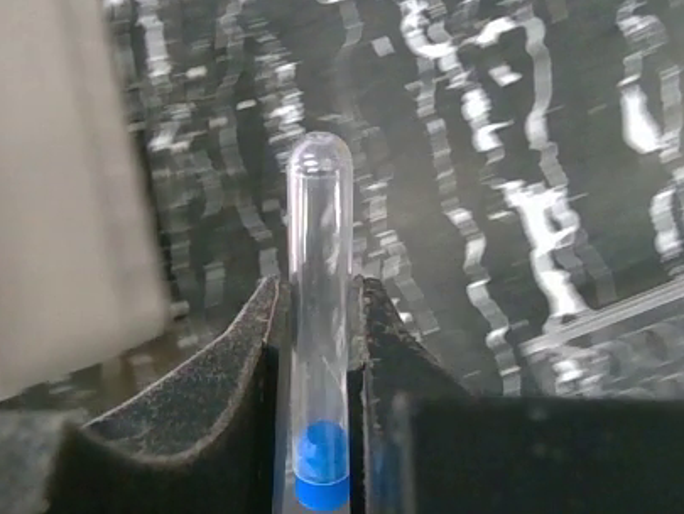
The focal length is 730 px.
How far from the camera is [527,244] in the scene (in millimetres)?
325

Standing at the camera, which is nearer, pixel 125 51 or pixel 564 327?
pixel 564 327

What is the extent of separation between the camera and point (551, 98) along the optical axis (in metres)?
0.309

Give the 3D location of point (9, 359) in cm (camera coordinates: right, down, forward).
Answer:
(-17.3, 5.3, 38.9)

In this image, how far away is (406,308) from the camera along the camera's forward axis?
0.372 m

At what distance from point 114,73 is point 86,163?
77 millimetres

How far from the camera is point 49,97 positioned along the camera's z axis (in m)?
0.443

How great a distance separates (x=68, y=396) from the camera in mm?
591

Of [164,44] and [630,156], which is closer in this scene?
[630,156]

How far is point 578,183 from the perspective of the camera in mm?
306

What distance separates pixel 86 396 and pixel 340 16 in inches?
14.27

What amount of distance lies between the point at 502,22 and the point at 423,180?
0.272ft

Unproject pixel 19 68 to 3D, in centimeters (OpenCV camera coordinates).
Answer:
(-19.0, -11.1, 42.8)

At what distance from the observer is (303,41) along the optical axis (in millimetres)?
392

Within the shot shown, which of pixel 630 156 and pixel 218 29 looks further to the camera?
pixel 218 29

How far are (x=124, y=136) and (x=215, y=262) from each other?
11.1cm

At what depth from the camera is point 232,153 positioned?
0.438 m

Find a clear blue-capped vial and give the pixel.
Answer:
[318,237]
